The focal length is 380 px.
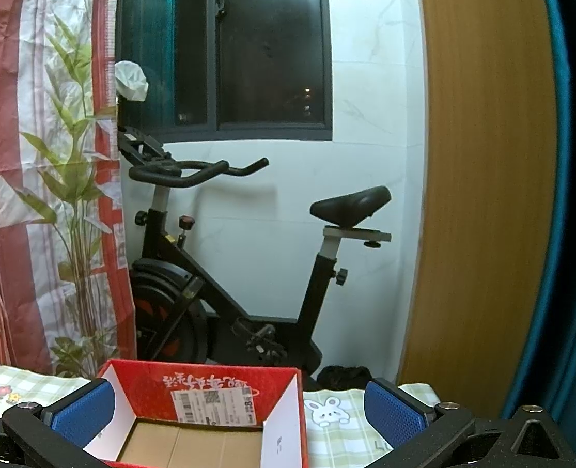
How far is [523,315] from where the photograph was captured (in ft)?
2.44

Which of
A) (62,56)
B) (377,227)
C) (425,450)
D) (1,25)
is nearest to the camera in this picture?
(425,450)

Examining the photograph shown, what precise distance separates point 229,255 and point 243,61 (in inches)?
32.69

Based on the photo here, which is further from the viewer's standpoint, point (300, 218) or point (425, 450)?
point (300, 218)

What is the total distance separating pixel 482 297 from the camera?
0.77 metres

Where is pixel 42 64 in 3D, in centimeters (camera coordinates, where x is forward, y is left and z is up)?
(77.1, 59.7, 46.1)

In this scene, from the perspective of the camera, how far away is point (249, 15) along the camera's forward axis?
148.1cm

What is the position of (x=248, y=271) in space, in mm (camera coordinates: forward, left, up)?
(1527, 158, -148)

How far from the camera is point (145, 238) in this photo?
1290 mm

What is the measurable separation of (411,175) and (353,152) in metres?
0.24

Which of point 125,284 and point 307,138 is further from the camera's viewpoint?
point 307,138

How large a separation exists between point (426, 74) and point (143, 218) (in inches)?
39.85

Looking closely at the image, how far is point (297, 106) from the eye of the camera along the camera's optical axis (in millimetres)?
1504

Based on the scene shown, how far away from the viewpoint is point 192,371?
1.817ft

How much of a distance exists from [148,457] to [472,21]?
1025 millimetres

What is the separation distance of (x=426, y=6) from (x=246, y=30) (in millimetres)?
1009

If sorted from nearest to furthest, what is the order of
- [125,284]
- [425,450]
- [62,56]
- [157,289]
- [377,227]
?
[425,450]
[62,56]
[125,284]
[157,289]
[377,227]

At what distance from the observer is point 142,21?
163.3cm

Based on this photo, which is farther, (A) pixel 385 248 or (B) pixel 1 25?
(A) pixel 385 248

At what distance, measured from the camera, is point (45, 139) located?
82.0cm

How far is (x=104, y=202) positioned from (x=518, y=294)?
1.14m

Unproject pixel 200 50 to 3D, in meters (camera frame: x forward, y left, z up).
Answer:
(1.568, 0.365, 0.836)

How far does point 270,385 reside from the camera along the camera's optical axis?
0.56 m
